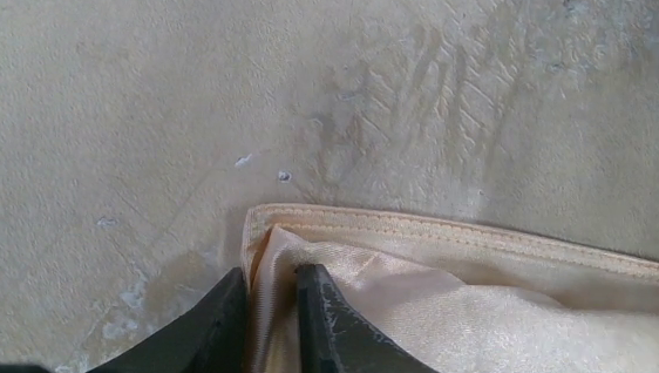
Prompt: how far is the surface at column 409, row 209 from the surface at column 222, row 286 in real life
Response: ~2.6 in

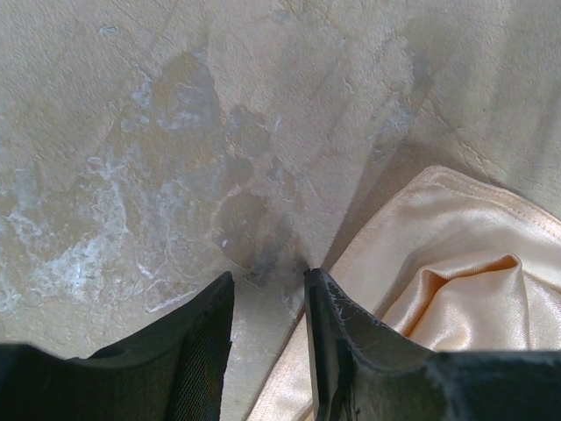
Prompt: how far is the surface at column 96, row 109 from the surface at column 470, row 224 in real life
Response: ~6.0 in

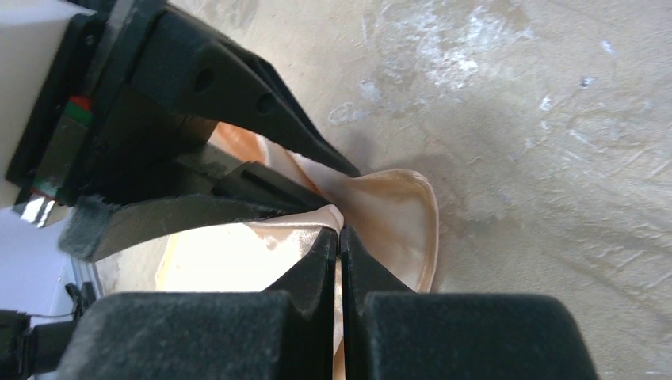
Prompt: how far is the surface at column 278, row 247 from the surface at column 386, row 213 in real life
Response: ~3.3 in

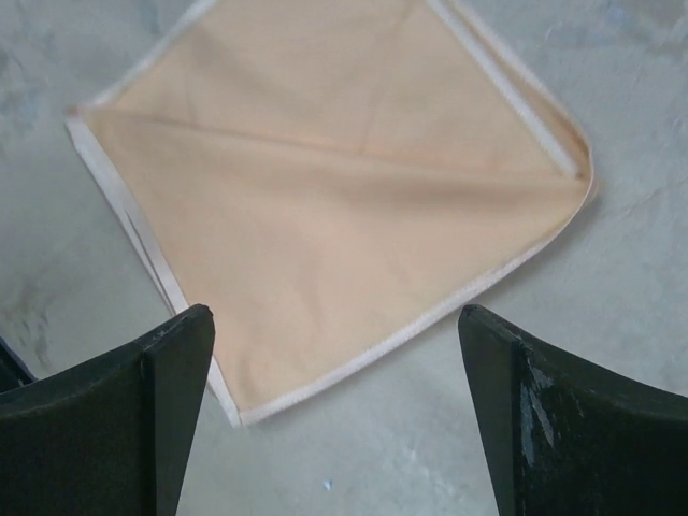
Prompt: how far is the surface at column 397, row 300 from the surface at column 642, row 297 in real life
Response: ~4.7 in

